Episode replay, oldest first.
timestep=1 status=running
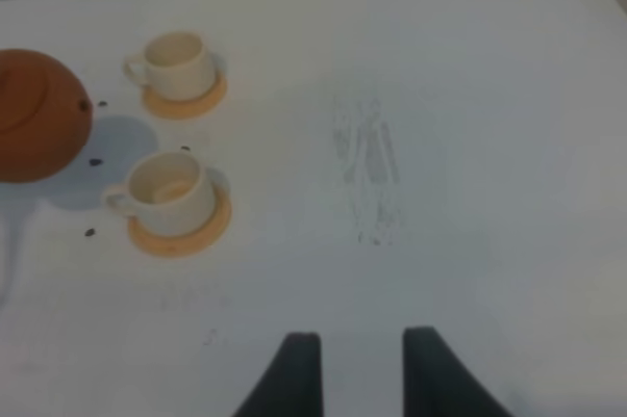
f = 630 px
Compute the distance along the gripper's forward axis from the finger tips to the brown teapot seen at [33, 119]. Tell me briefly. 236mm.
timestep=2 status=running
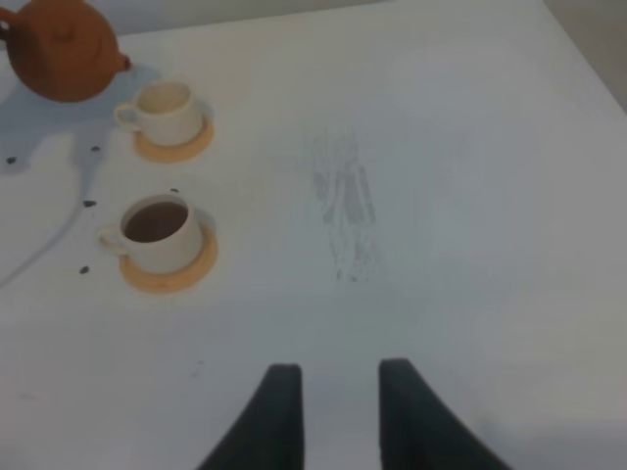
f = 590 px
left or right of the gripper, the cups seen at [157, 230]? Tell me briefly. Left!
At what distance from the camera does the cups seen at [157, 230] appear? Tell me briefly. That's 424mm.
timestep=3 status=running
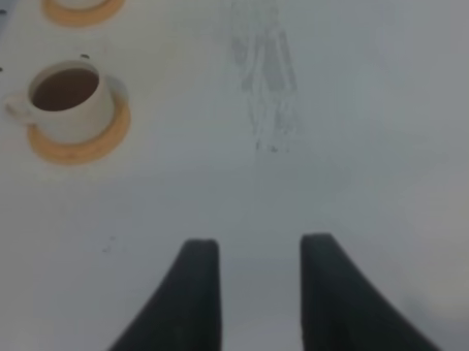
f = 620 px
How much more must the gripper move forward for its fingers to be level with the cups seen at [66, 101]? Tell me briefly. 294mm in the pointing direction.
